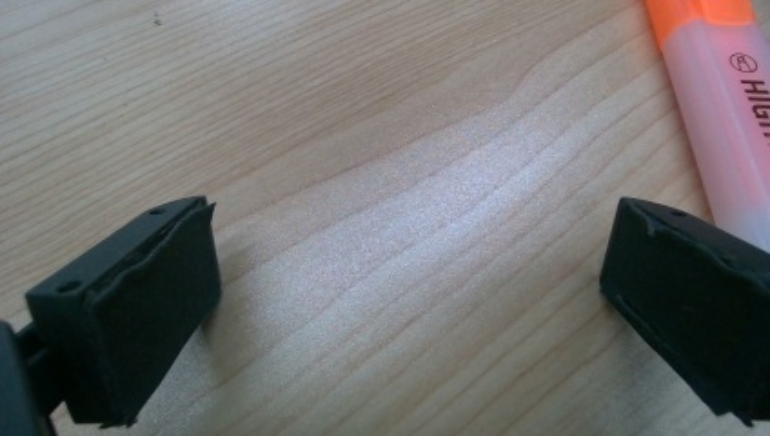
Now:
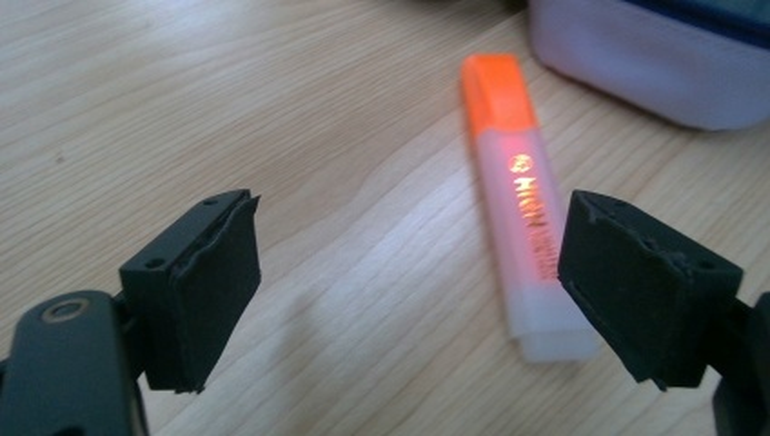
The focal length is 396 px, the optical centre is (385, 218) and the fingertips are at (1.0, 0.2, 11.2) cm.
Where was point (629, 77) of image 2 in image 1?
out of view
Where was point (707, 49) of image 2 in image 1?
out of view
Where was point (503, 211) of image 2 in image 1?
[722, 117]
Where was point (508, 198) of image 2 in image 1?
[731, 101]
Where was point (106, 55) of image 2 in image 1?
out of view
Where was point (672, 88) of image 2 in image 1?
out of view
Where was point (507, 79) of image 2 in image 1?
out of view
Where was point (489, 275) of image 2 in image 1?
[692, 195]
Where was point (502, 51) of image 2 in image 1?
out of view
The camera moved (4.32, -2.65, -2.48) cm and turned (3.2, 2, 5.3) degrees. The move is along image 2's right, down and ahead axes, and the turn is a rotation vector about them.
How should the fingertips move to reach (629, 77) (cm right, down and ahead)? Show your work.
In image 1: out of view, so can't triangulate
Depth: about 15.6 cm
Right of the camera = (x - centre x) * depth / focal length = (629 - 385) * 15.6 / 396 = 9.6 cm
Down from the camera = (y - centre y) * depth / focal length = (77 - 218) * 15.6 / 396 = -5.6 cm
Offset = (right, down, depth) - fingertips = (9.6, -5.6, 15.6) - (1.0, 0.2, 11.2) = (8.6, -5.8, 4.4) cm
If I closed now, would that point be between the fingertips? no
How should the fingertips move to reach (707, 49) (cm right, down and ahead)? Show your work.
In image 1: out of view, so can't triangulate
Depth: about 13.7 cm
Right of the camera: about 11.3 cm
Down from the camera: about -5.9 cm
Offset = (right, down, depth) - fingertips = (11.3, -5.9, 13.7) - (1.0, 0.2, 11.2) = (10.3, -6.1, 2.5) cm
If I closed now, would that point be between the fingertips? no
